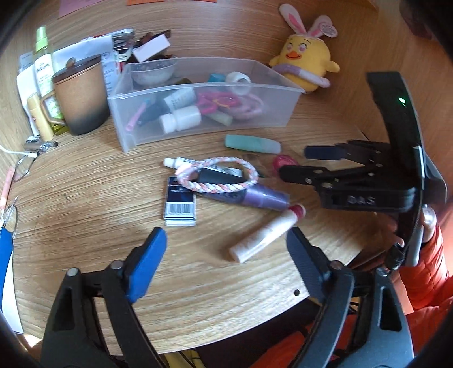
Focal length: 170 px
(1) If you measured straight from the purple tube seen at column 255, row 198 to the bench seen at column 85, row 204 with a ruler, what would you get in cm?
Solution: 17.7 cm
(2) Report the depth value at the red cap seen at column 266, row 232. Measure in cm.
Solution: 13.6 cm
(3) To grasp the red cap seen at column 266, row 232, what opening width is needed in cm?
Solution: 1.6 cm
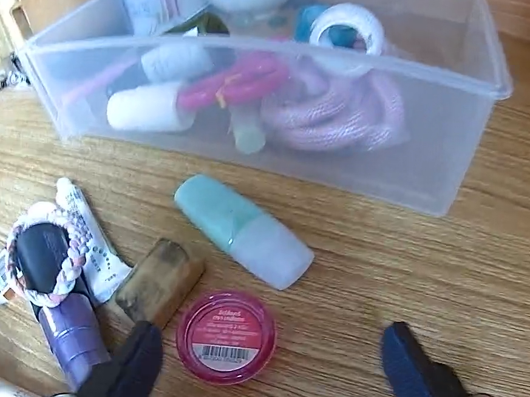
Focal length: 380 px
(4) Report the depth value at the pink round tin seen at column 227, row 345. Measure in cm.
Solution: 12.4 cm
(5) To grasp the pink round tin seen at column 227, row 345, what opening width is needed in cm?
Solution: 3.5 cm
